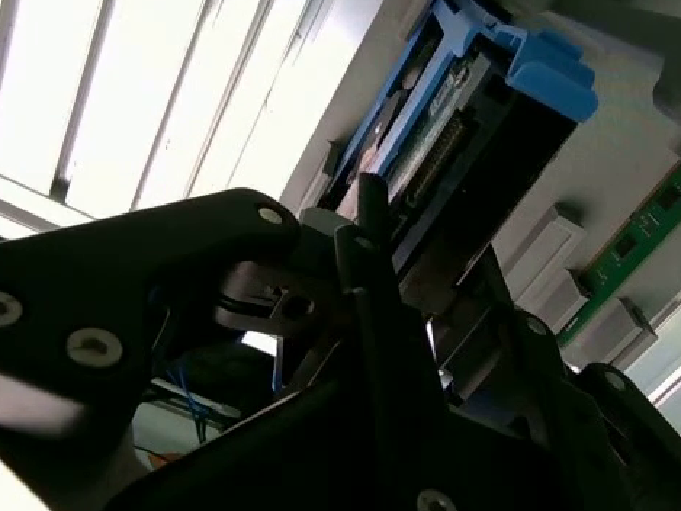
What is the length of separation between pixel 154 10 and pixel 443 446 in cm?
24.6

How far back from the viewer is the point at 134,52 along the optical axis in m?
0.268

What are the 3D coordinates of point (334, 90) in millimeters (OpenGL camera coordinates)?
(-2, 76, -267)

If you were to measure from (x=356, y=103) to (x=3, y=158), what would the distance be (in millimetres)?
182

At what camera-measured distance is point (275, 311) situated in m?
0.112

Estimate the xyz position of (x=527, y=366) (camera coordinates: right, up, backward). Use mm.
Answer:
(35, -21, -104)

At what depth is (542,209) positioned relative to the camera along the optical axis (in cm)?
27.7

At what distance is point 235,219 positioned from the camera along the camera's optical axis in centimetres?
10.6

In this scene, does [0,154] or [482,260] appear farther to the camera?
[0,154]

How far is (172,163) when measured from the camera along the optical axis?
293 mm

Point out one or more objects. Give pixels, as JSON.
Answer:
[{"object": "disk", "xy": [485, 96]}]

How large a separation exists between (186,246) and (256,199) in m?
0.026

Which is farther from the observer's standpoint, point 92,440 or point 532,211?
point 532,211

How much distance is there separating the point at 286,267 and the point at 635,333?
0.784 feet

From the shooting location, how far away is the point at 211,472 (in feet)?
0.220

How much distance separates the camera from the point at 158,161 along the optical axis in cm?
29.4

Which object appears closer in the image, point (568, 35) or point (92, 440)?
point (92, 440)

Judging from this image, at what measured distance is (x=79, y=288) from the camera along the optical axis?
0.254ft
